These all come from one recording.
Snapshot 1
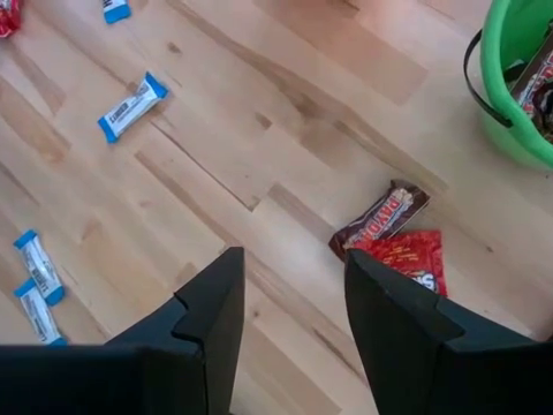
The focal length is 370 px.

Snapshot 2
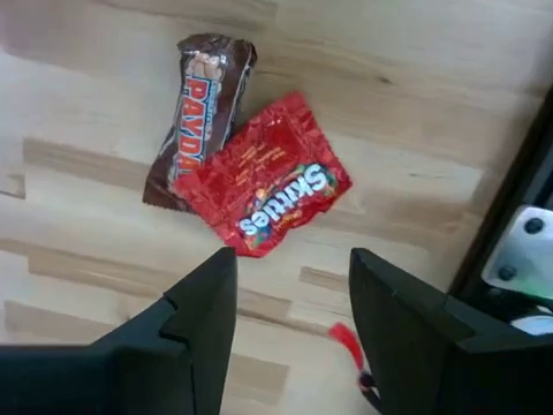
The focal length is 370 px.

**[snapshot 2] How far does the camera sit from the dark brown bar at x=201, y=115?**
18.3 centimetres

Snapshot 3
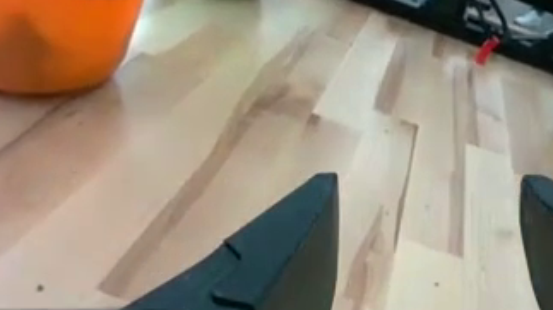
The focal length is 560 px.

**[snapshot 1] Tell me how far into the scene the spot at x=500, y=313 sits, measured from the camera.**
33.9 centimetres

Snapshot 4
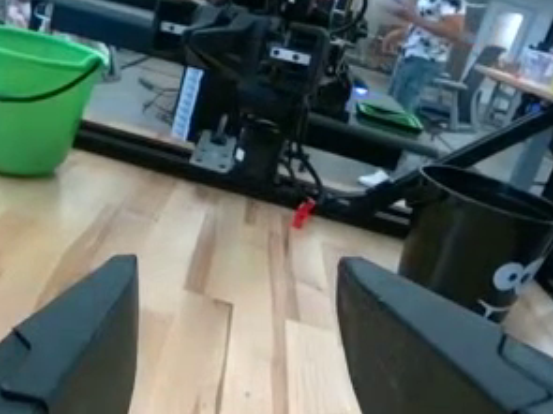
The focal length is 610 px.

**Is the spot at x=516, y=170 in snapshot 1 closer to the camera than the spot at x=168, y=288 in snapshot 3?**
No

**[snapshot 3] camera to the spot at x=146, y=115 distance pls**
39.2 centimetres

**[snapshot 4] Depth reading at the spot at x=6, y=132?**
57.0 centimetres

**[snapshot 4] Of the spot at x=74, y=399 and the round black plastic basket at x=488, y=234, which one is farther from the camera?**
The round black plastic basket at x=488, y=234

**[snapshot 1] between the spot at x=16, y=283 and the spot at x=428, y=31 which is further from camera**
The spot at x=16, y=283

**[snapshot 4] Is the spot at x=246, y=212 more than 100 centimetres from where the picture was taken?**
No

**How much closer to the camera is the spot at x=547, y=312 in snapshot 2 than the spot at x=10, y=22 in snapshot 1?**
27.1 centimetres

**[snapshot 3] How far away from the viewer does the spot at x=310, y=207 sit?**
8.9 centimetres

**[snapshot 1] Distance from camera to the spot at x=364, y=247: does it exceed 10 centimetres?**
Yes

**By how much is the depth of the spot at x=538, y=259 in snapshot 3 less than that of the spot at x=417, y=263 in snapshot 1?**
25.8 centimetres

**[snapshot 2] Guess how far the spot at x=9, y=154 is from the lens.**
22.3 centimetres

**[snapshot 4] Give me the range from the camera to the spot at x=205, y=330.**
44.8 centimetres

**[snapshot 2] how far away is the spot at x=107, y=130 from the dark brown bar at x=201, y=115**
6.9 centimetres

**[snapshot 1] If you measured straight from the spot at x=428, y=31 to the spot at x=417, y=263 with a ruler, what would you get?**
22.4 centimetres

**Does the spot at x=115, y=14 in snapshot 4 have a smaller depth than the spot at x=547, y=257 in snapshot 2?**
No

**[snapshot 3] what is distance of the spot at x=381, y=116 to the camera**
46.3 centimetres

